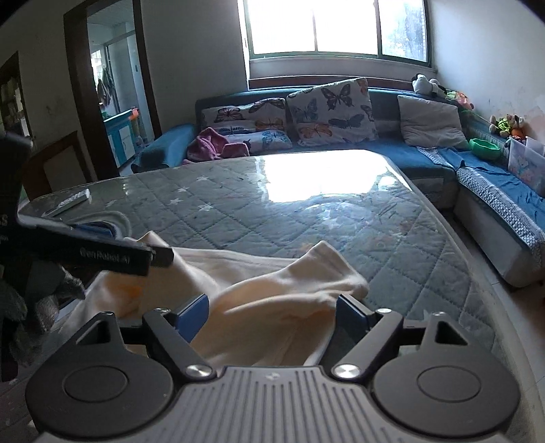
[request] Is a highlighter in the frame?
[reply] No
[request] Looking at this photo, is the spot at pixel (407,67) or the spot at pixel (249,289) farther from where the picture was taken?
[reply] spot at pixel (407,67)
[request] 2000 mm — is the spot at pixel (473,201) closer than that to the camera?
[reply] Yes
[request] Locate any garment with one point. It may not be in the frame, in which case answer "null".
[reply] (307,273)
